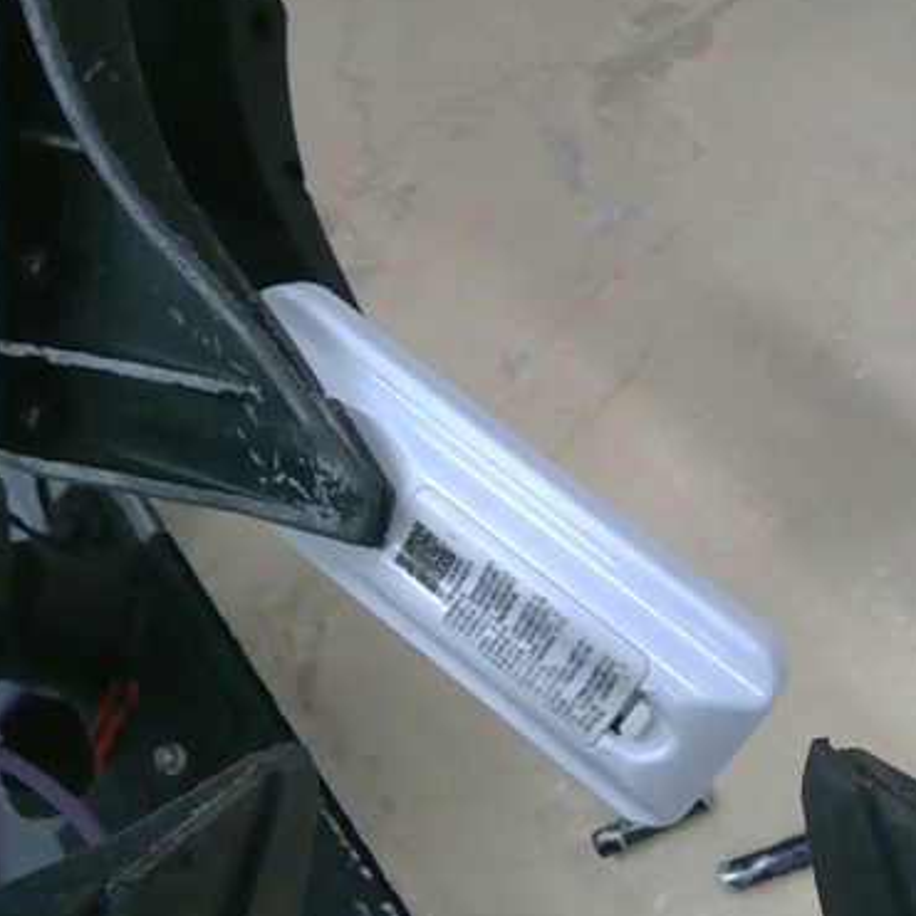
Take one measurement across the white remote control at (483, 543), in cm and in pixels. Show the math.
Physical span ≈ 4.7 cm
Edges: (407, 638), (550, 461)
Apparent span = √((550 - 407)² + (638 - 461)²) = 228 px
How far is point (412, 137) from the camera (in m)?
0.523
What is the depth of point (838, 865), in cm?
12.5
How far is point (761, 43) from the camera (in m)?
0.432
